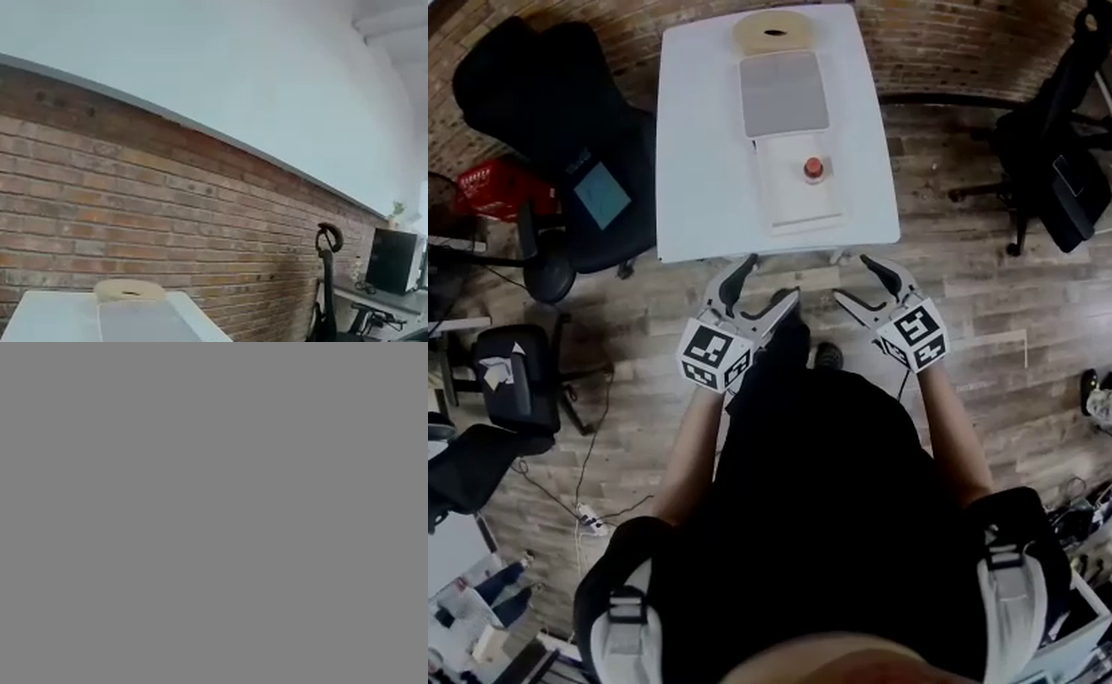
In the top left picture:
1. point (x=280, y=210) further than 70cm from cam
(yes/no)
yes
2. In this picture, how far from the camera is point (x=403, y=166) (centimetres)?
roughly 210.1cm
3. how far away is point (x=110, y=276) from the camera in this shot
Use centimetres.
roughly 85.3cm
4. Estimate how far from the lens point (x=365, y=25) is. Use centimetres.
roughly 152.8cm
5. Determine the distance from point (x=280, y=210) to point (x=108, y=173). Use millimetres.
roughly 897mm
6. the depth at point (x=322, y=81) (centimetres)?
roughly 132.6cm
